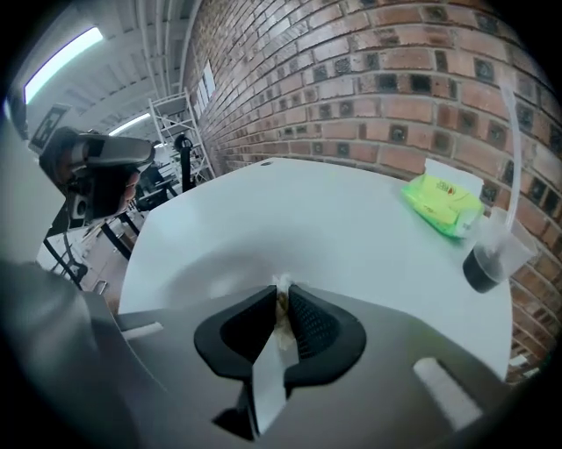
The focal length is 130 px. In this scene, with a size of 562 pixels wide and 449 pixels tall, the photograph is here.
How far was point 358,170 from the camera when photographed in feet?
1.073

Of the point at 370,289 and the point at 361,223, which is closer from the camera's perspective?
the point at 370,289

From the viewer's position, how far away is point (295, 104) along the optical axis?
378 millimetres

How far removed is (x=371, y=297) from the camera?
0.318 ft

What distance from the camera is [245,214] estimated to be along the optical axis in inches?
9.43

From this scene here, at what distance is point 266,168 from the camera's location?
1.508ft

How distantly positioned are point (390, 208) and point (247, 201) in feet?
0.898

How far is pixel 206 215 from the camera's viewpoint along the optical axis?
26.3cm

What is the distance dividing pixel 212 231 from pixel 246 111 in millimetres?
750

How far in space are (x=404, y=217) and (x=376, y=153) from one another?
0.219m

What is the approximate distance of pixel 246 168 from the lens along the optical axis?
52.5 centimetres

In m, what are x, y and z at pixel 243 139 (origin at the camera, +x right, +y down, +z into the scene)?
(-0.262, -0.549, 0.783)

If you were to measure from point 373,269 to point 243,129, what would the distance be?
0.938 m

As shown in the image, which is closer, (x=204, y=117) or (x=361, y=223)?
(x=361, y=223)

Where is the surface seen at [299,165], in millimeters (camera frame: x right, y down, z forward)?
(55, -193, 430)

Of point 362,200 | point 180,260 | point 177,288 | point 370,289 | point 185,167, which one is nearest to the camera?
point 370,289

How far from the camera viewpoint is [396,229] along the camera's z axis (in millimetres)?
148

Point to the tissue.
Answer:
(281, 290)
